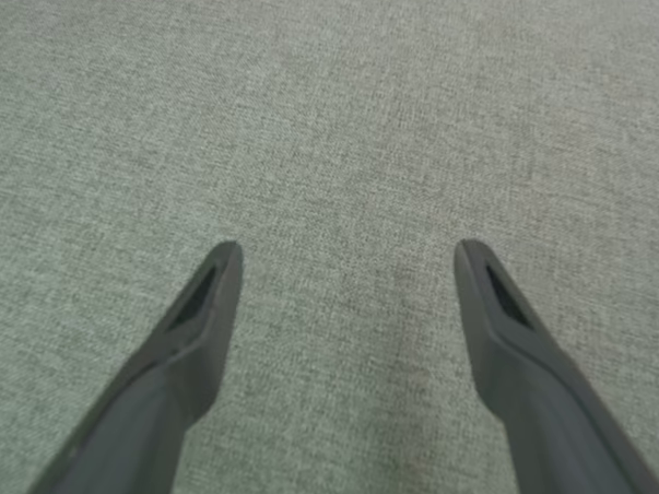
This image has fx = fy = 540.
What depth does the camera see the point at <32, 409> at? 12.2 cm
Looking at this photo, what's the depth of the point at <313, 459>? 12.1 cm
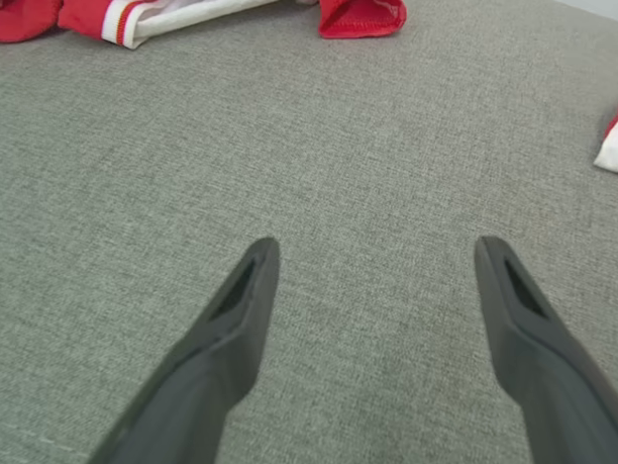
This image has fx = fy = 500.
What depth does the camera see the point at <441, 345> at? 15.8 cm
Looking at this photo, what's the depth of the point at <358, 449>? 14.2 cm
